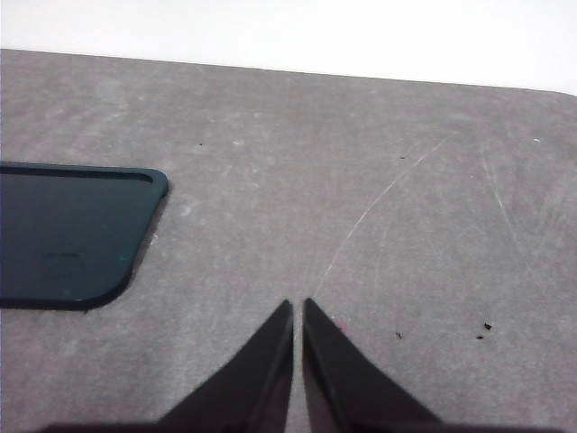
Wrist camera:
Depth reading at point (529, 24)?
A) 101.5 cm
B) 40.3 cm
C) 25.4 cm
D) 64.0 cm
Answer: D) 64.0 cm
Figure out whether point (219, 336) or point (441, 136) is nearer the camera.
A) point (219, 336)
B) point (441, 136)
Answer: A) point (219, 336)
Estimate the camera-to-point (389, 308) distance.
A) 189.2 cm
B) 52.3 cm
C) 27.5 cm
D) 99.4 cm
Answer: C) 27.5 cm
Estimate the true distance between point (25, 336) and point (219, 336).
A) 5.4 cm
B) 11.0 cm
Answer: B) 11.0 cm
